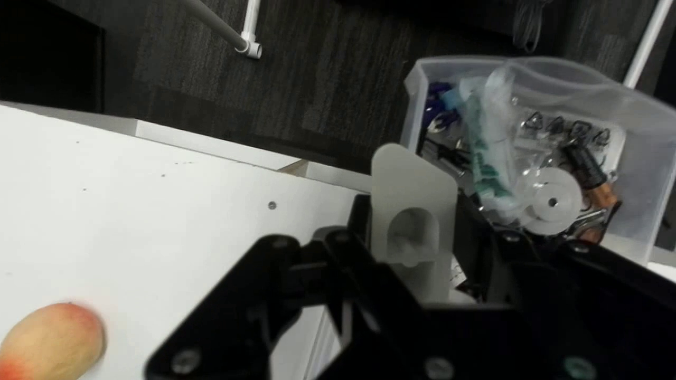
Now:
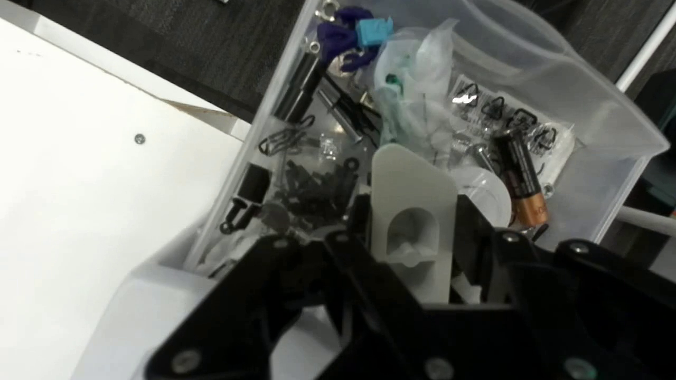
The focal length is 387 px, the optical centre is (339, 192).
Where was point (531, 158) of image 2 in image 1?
[593, 155]
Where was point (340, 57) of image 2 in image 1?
[433, 120]
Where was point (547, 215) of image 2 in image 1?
[616, 197]
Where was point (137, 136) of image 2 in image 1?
[270, 203]
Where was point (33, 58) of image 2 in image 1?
[186, 164]
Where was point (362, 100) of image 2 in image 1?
[457, 146]
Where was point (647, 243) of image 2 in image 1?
out of view
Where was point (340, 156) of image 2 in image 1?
hidden
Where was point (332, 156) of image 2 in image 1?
hidden
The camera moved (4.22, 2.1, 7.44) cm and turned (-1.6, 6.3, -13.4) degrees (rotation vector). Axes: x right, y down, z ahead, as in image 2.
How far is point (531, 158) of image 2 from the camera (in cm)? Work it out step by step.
In image 1: (593, 155)
Lens distortion: small
Corrected for the turn = (593, 155) rotated by (1.6, -6.3, 13.4) degrees = (539, 198)
Disparity in y = 198 - 158 = 40 px
Pixels from centre = 198 - 192 = 6 px
Depth = (focal length × move down - pixels from centre × move ahead) / disparity = (387 × 2.1 - 6 × 7.44) / 40 = (812.7 - 44.64) / 40 = 768.06 / 40 = 19.2 cm
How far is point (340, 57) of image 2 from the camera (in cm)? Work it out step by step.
In image 1: (433, 120)
Lens distortion: small
Corrected for the turn = (433, 120) rotated by (1.6, -6.3, 13.4) degrees = (405, 129)
Disparity in y = 129 - 57 = 72 px
Pixels from centre = 129 - 192 = -63 px
Depth = (focal length × move down - pixels from centre × move ahead) / disparity = (387 × 2.1 - (-63) × 7.44) / 72 = (812.7 - (-468.72)) / 72 = 1281.42 / 72 = 17.8 cm
